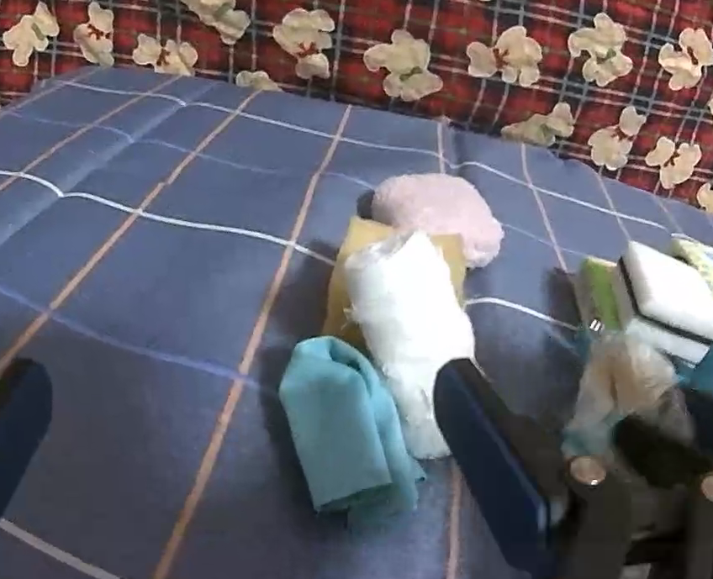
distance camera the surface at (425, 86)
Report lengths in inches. Approx. 18.2 inches
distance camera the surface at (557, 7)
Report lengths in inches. Approx. 15.7 inches
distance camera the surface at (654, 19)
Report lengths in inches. Approx. 15.5 inches
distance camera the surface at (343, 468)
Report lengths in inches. Approx. 5.9 inches
